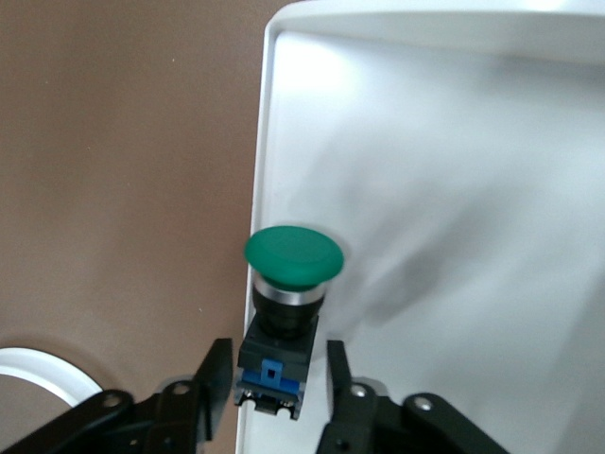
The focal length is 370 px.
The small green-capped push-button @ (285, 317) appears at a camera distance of 14.2 centimeters.
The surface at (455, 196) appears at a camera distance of 15.5 centimeters.
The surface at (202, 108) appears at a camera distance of 23.1 centimeters.
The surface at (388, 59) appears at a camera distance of 14.2 centimeters.
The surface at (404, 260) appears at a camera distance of 16.9 centimeters.
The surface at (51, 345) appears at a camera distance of 31.7 centimeters.
